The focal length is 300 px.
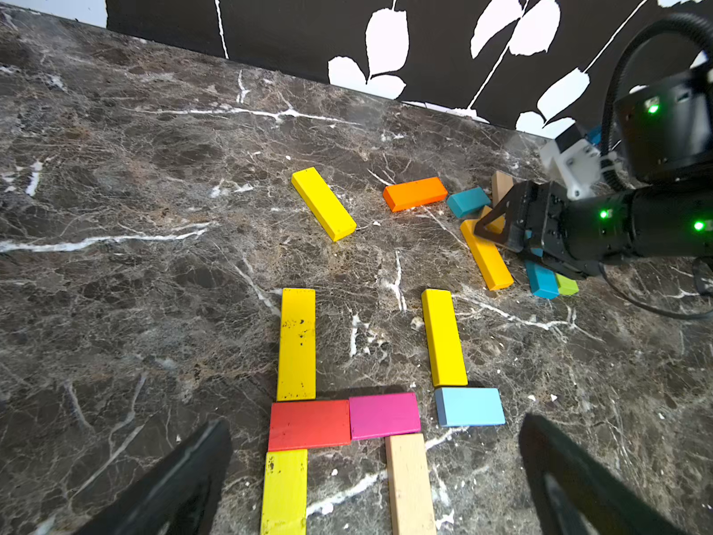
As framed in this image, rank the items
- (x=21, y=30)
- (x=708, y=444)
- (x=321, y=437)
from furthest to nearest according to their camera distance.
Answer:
(x=21, y=30)
(x=708, y=444)
(x=321, y=437)

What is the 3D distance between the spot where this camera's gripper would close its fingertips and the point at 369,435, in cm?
16.0

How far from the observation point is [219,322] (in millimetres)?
264

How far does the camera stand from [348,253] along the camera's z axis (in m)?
0.331

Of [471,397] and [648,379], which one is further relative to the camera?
[648,379]

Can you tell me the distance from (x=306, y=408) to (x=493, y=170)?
1.452 feet

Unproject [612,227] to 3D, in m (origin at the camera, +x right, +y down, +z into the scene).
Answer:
(0.221, -0.033, 0.246)

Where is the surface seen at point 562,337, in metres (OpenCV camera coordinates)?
(0.250, 0.079, 0.352)

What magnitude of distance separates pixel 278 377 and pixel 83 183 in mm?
255

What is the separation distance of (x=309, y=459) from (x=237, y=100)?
402 millimetres

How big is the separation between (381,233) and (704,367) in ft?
1.574

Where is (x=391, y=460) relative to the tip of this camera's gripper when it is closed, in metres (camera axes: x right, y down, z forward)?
(0.023, 0.093, 0.141)

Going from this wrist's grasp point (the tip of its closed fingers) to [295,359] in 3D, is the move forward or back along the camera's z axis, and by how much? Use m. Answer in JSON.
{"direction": "forward", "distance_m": 0.155}

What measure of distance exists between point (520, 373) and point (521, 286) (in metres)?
0.110

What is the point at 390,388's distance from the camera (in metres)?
0.274

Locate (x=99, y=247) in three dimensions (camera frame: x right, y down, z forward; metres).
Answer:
(-0.221, -0.016, 0.269)

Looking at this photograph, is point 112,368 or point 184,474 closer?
point 184,474

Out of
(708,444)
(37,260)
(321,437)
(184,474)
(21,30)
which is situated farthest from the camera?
(21,30)

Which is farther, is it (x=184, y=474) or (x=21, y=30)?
(x=21, y=30)

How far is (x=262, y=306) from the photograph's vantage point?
0.280 metres

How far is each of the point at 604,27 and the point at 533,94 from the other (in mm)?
127

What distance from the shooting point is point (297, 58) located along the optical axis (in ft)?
1.578

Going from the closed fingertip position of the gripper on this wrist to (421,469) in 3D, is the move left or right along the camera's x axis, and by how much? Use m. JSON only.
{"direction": "right", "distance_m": 0.046}

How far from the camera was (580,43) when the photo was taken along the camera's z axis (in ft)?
1.580

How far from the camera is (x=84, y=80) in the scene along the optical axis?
35.2 cm

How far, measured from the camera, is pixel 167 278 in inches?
10.69

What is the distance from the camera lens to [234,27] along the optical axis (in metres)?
0.441
